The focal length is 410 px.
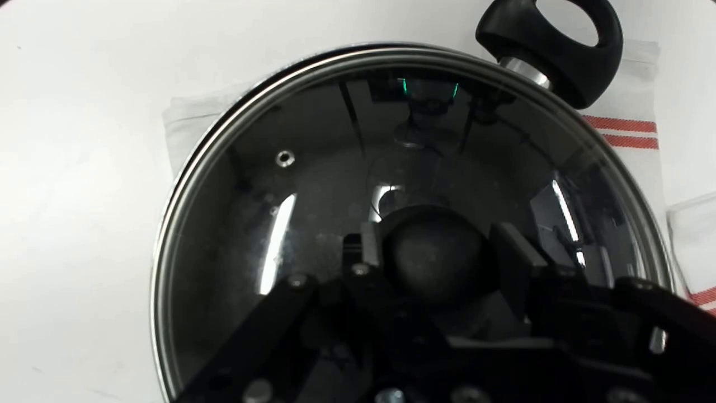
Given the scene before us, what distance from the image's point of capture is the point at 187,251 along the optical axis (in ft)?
0.670

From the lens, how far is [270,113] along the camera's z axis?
215 millimetres

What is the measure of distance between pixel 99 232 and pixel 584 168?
32.7 centimetres

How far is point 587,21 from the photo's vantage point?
0.370 meters

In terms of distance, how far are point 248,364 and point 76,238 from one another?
283mm

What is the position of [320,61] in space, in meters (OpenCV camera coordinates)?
(-0.020, -0.073, 0.213)

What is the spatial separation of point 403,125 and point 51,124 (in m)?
0.272

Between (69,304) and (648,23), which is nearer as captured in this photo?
(69,304)

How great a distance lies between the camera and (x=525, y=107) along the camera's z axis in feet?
0.742

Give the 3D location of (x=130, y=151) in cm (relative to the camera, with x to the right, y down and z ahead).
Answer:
(-17.5, -4.0, 31.5)

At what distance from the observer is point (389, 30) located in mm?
348

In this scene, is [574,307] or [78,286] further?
[78,286]

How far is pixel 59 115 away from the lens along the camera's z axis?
0.313 m

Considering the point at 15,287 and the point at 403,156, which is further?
the point at 15,287

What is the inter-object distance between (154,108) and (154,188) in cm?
6.3

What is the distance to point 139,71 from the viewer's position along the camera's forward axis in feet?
1.062

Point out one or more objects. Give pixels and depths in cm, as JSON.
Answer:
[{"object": "dark knob", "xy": [431, 257], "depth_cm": 15.7}]

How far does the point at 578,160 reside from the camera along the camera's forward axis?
0.728 ft
